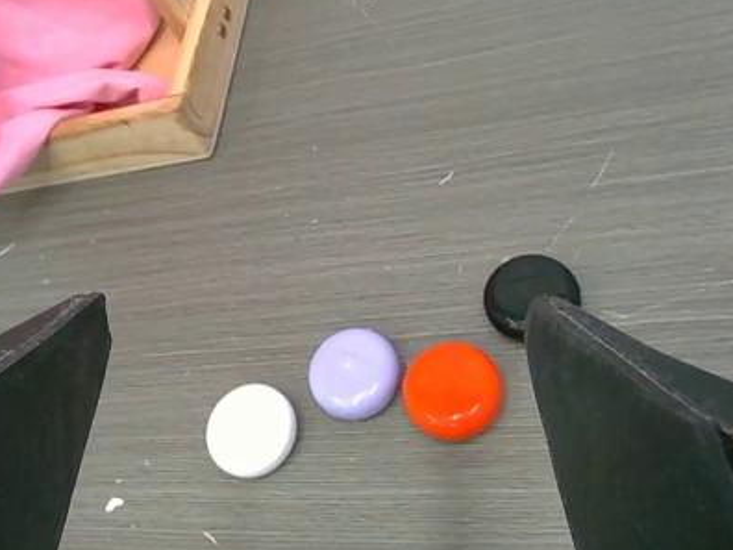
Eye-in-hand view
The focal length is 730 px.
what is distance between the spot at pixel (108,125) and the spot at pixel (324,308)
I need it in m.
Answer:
0.212 metres
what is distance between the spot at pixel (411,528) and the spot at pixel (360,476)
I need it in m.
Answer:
0.037 metres
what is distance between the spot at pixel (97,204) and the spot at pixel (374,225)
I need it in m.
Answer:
0.225 metres
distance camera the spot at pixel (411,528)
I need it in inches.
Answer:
13.9 inches
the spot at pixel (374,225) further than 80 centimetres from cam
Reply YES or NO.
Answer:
NO
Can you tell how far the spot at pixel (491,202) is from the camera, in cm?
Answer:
43.8 centimetres
